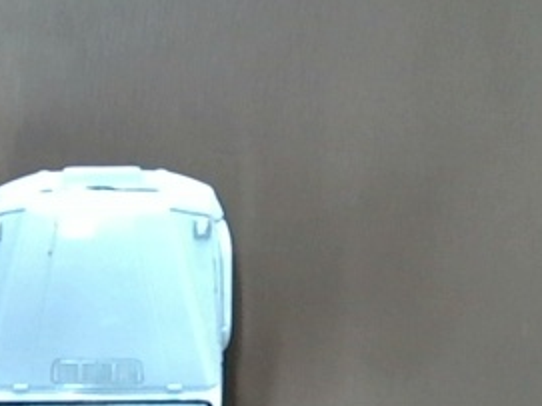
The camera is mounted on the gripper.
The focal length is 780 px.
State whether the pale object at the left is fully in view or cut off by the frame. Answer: Cut off by the frame
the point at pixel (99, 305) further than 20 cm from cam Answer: no
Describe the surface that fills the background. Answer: It is a plain, smooth, brownish-grey surface.
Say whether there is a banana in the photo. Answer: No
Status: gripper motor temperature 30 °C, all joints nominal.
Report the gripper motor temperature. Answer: The gripper motor temperature is 30 °C.
